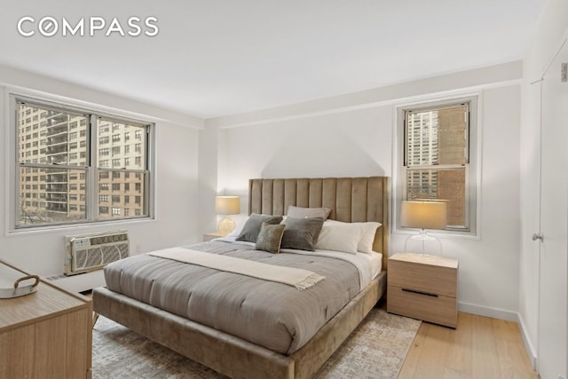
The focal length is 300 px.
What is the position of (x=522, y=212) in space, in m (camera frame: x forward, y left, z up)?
(2.82, -2.26, -0.22)

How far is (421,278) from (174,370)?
229 cm

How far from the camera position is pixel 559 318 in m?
1.61

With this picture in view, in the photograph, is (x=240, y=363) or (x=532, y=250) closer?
(x=240, y=363)

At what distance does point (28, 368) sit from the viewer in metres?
0.89

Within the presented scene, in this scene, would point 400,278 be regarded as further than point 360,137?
No

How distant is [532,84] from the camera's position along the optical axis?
7.93 ft

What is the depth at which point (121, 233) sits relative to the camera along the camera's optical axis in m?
4.03

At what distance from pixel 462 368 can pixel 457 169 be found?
6.45ft

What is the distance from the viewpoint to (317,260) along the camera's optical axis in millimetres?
2799

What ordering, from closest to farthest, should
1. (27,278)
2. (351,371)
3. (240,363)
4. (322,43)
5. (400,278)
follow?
(27,278) → (240,363) → (351,371) → (322,43) → (400,278)

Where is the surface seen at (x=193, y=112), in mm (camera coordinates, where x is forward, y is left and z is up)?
(4773, 1462, 1241)

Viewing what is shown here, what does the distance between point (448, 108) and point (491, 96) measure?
397 mm

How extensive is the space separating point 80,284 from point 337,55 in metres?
3.91

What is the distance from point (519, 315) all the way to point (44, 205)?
524cm

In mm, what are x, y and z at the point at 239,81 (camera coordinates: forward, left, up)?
(3426, 517, 1249)

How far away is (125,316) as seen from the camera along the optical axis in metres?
2.41

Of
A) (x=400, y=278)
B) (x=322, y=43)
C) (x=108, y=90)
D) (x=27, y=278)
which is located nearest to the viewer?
(x=27, y=278)

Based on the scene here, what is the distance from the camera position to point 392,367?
2.18 m

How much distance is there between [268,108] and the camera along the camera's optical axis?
453cm

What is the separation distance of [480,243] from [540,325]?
1.14 meters

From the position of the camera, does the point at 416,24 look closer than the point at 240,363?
No

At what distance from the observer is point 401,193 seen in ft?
11.6
